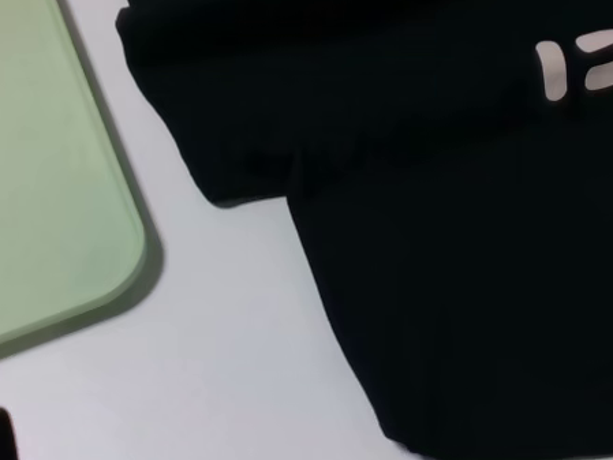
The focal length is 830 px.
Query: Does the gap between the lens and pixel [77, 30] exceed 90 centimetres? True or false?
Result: False.
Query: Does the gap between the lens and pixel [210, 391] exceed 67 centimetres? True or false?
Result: False.
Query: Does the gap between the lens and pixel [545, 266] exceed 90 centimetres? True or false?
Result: False.
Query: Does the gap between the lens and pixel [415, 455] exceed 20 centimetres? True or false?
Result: True.
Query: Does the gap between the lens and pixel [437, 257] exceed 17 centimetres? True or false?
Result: True.
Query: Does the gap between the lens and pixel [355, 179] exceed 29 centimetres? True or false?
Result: True.
